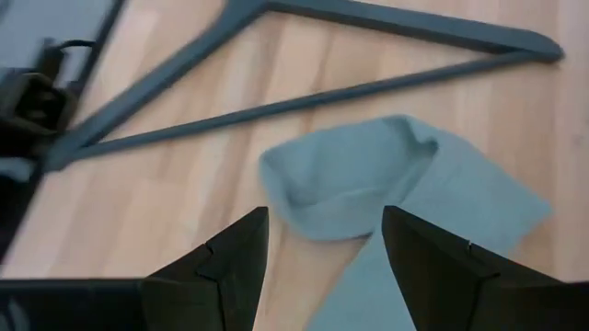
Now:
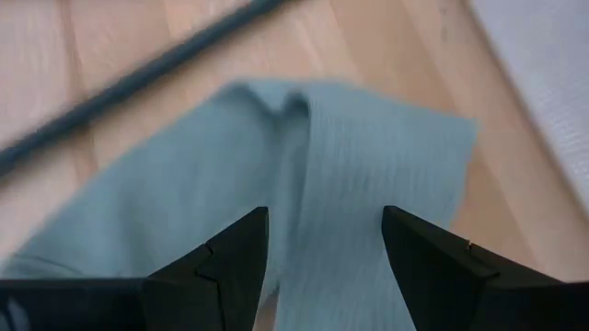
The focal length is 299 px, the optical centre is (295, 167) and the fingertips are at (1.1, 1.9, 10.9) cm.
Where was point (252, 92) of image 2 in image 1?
[409, 125]
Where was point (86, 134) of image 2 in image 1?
[312, 112]
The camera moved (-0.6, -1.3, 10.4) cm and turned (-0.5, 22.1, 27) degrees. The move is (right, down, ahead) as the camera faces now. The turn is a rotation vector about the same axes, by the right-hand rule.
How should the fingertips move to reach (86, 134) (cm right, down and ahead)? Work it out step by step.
Match in image 1: (312, 112)
Lens distortion: small
Corrected for the turn = (312, 112) rotated by (0.5, -22.1, -27) degrees = (167, 132)
Shift in x = 167 - 86 = 81 px
Pixels from centre = 167 - 295 = -128 px
Depth = (focal length * move right - pixels from centre * move ahead) / shift = (299 * (-0.6) - (-128) * 10.4) / 81 = (-179.4 - (-1331.2)) / 81 = 1151.8 / 81 = 14.2 cm
Right of the camera = (x - centre x) * depth / focal length = (86 - 295) * 14.2 / 299 = -9.9 cm
Down from the camera = (y - centre y) * depth / focal length = (134 - 167) * 14.2 / 299 = -1.6 cm
Offset = (right, down, depth) - fingertips = (-9.9, -1.6, 14.2) - (1.1, 1.9, 10.9) = (-11.0, -3.5, 3.3) cm
Between the fingers? no
